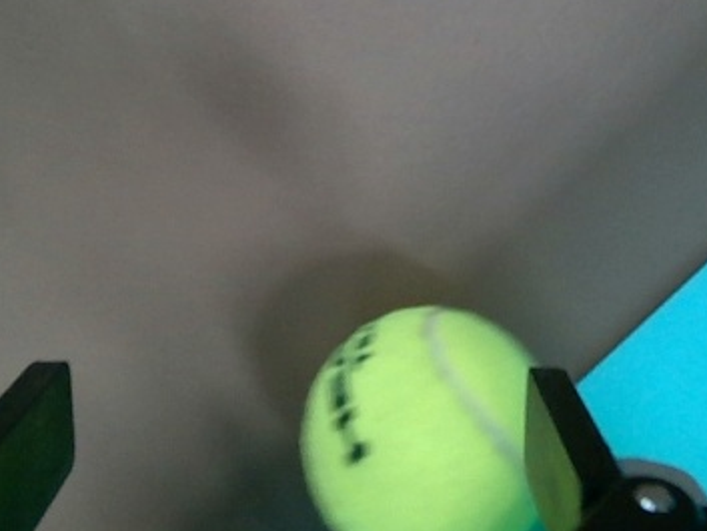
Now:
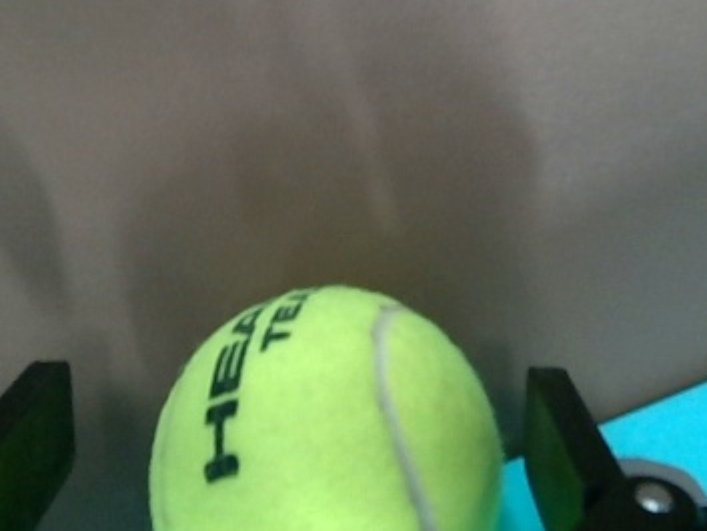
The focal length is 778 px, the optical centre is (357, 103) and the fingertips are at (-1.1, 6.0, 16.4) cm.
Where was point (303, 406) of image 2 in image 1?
[395, 396]
